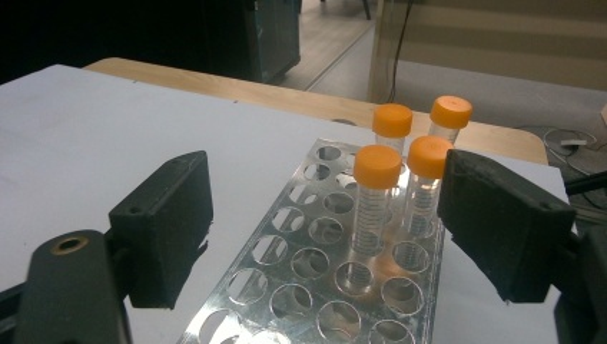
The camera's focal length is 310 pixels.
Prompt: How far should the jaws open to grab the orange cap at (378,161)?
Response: 0.8 in.

